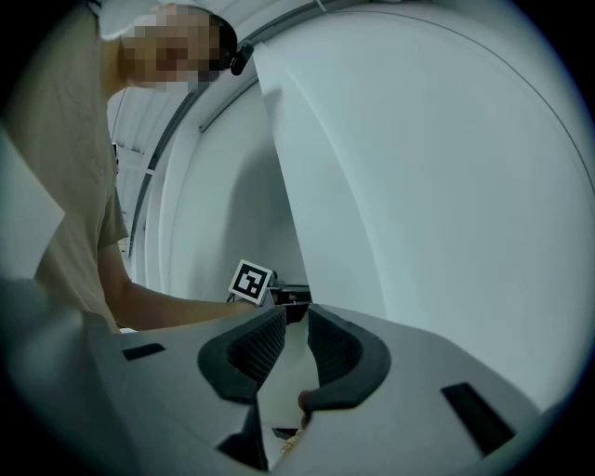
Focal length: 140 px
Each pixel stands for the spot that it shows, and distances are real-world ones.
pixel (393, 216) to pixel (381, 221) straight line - 16mm.
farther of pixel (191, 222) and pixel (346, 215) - Pixel (191, 222).
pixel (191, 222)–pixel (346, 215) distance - 715mm.
